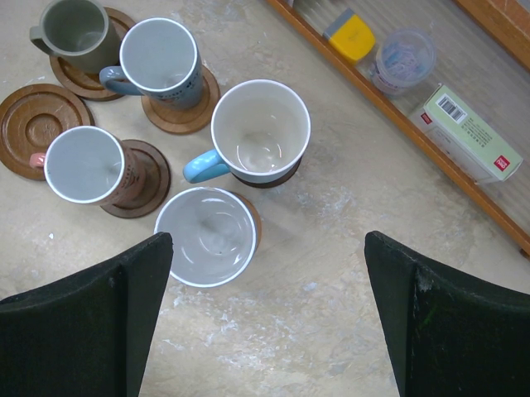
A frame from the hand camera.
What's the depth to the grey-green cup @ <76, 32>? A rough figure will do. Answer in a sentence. The grey-green cup @ <76, 32> lies at roughly 36 centimetres from the camera.
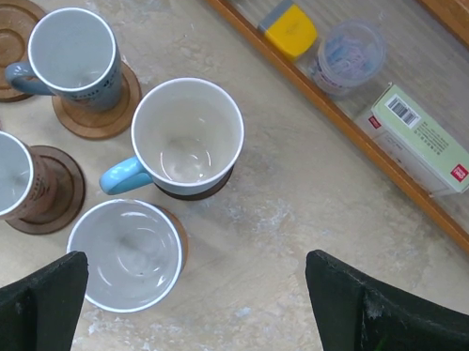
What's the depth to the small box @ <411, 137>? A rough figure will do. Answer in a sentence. The small box @ <411, 137> lies at roughly 33 centimetres from the camera.
